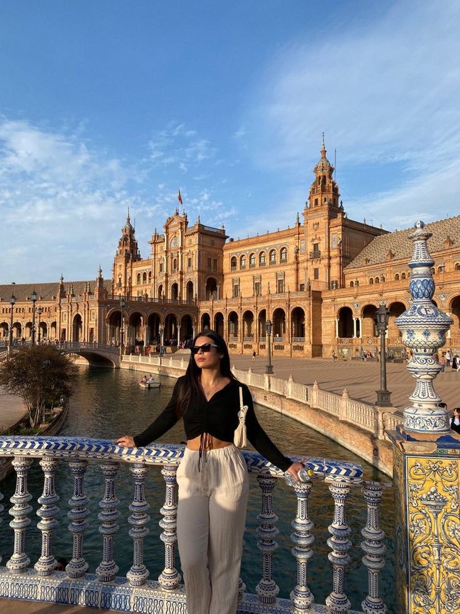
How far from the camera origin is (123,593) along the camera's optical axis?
3.12 m

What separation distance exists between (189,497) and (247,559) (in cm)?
623

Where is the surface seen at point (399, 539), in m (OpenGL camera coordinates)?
(1.16, -1.58, -2.79)

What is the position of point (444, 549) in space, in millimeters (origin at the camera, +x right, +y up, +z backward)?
(1357, -1533, -2592)

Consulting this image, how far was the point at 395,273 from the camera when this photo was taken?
141 ft

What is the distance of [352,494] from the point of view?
34.5 ft

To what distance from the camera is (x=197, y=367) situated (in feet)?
9.89

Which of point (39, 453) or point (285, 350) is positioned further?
point (285, 350)

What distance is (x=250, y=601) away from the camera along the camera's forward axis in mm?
3020

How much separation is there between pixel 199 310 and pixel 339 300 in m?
23.7

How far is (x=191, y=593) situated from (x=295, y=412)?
53.7 ft

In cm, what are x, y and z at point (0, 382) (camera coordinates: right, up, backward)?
(-1072, -350, -1908)

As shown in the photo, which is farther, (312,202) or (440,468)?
(312,202)

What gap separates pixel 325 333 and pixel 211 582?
1679 inches

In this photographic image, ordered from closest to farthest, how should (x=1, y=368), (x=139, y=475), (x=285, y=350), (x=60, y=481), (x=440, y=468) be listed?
1. (x=440, y=468)
2. (x=139, y=475)
3. (x=60, y=481)
4. (x=1, y=368)
5. (x=285, y=350)

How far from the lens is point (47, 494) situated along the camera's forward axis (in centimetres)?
334

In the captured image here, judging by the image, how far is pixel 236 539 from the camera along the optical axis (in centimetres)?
262

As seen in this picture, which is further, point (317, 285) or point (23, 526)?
point (317, 285)

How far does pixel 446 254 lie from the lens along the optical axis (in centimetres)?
3762

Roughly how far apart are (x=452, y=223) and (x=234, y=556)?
4792 cm

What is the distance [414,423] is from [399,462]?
286 millimetres

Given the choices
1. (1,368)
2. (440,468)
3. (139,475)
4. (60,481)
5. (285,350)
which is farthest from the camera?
(285,350)

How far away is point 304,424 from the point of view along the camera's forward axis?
17484 mm
